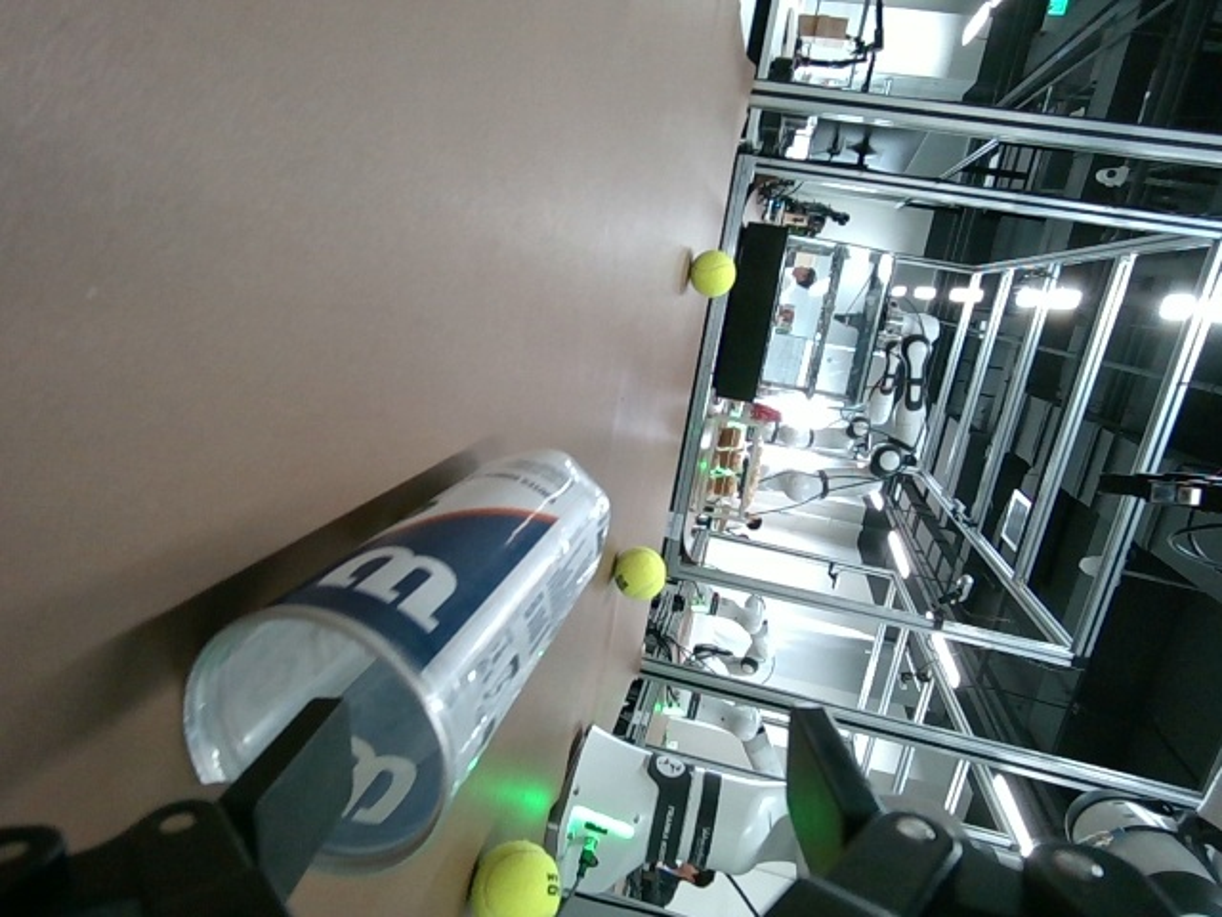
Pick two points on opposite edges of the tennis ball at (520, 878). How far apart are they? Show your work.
Physical span ≈ 6.1 cm
Opposite edges: (474, 878), (558, 878)
Span in the image = 558 - 474 = 84 px
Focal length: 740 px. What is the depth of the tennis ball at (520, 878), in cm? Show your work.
Distance from the camera = focal length * physical span / span in the image = 740 * 6.1 / 84 = 53.7 cm
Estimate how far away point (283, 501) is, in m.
0.220
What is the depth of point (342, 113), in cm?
20.9
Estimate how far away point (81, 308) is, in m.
0.142
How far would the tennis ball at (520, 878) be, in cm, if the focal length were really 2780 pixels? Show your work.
Distance from the camera = focal length * physical span / span in the image = 2780 * 6.1 / 84 = 201.9 cm
